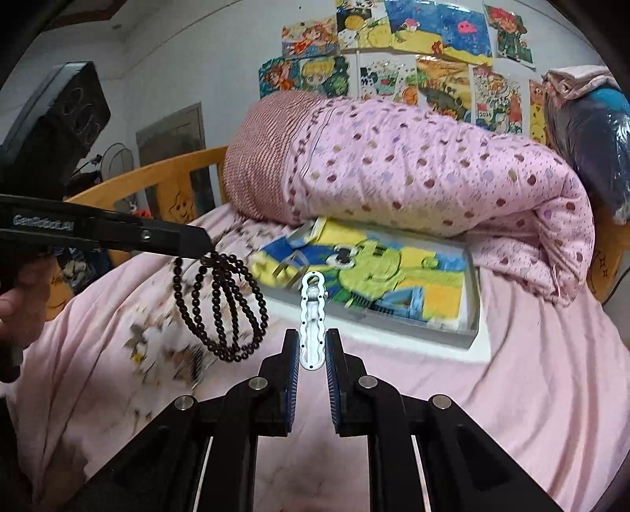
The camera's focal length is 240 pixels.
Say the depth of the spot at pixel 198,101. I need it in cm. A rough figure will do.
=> 116cm
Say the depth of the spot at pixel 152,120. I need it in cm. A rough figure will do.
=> 135cm
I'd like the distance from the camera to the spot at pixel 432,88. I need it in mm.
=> 736mm
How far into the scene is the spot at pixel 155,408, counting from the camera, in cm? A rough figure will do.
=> 20cm
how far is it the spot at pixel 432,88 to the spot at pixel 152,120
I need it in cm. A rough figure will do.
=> 197cm
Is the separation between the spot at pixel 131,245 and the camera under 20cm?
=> yes
